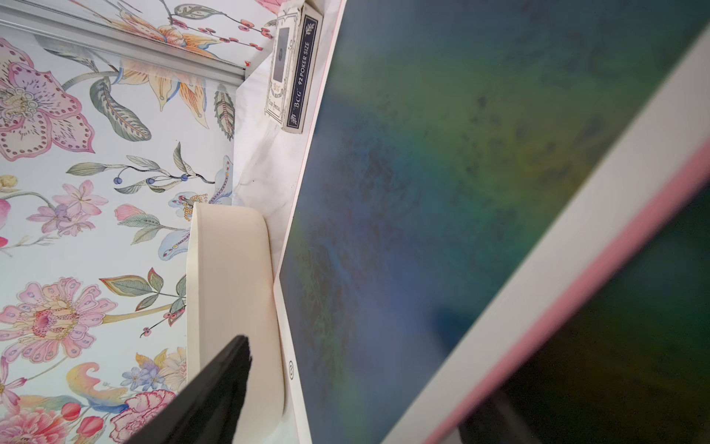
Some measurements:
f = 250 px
Prompt: How much left-right adjustment before the fingers are lined up with the box @ <299, 20> in centimetres? Just the number. Count right as positive.
Response: -3.9

Prompt: How far off is the box @ <299, 20> from whoever took this picture in centimetres? Just the number.
Response: 19.3

